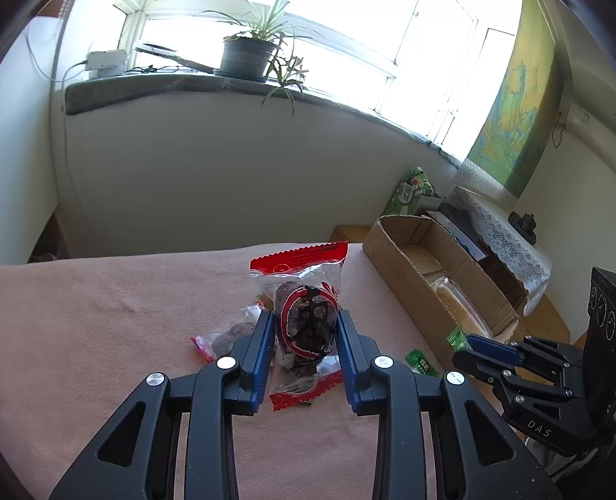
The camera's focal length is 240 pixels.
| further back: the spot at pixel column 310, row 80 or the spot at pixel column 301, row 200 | The spot at pixel column 310, row 80. |
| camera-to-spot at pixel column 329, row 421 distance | 17.0 centimetres. |
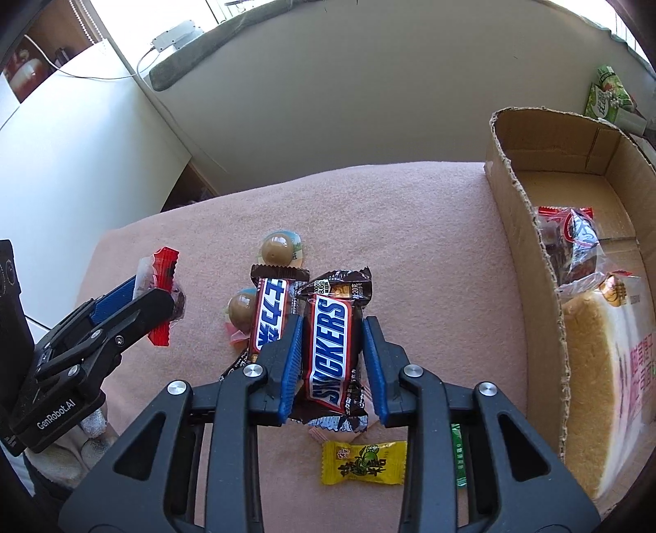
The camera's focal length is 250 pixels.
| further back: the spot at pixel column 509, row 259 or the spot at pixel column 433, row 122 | The spot at pixel column 433, row 122. |
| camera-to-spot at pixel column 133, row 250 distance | 28.2 centimetres. |
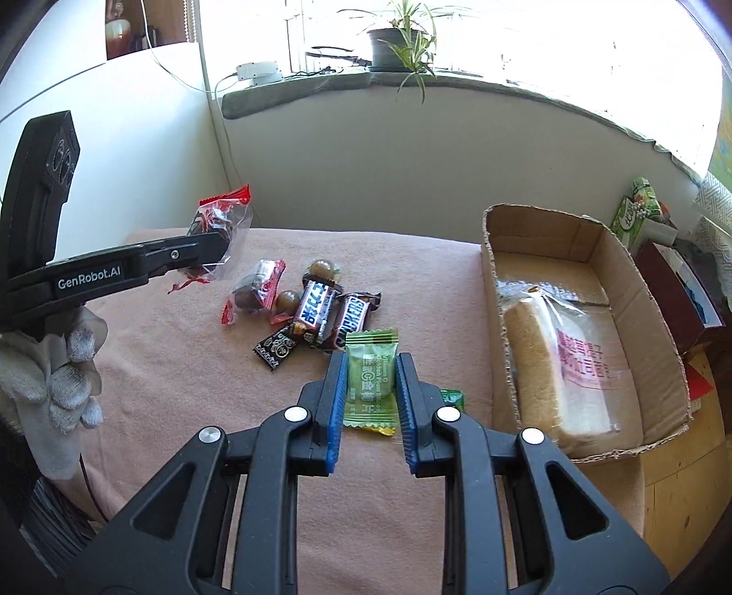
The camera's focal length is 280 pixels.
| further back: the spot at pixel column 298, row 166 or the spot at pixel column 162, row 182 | The spot at pixel column 298, row 166. |
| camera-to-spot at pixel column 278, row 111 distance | 58.8 centimetres. |
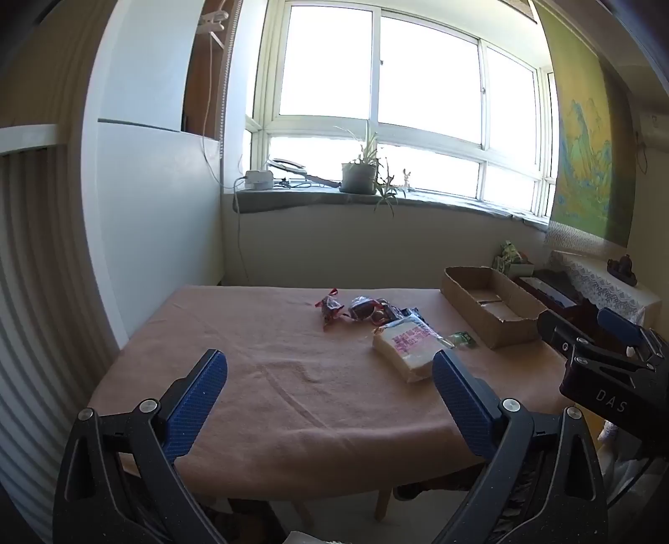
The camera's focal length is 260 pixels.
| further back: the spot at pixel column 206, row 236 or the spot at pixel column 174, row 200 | The spot at pixel column 206, row 236. |
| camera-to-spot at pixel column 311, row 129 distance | 144.1 centimetres. |
